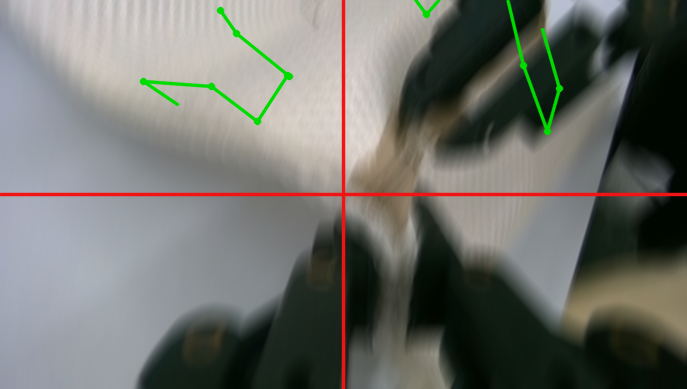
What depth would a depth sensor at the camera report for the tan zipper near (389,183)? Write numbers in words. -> eight centimetres
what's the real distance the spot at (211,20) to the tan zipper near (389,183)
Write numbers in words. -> twelve centimetres
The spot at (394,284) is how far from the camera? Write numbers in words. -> eight centimetres
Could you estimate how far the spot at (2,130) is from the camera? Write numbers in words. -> eleven centimetres
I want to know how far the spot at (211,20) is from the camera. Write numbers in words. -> fifteen centimetres
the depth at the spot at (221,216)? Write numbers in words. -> twelve centimetres
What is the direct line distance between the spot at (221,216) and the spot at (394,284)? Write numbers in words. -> seven centimetres
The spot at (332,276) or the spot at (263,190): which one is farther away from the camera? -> the spot at (263,190)
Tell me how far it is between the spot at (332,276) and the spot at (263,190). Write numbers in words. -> seven centimetres
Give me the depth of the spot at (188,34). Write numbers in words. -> thirteen centimetres
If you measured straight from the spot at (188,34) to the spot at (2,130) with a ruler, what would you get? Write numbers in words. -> seven centimetres
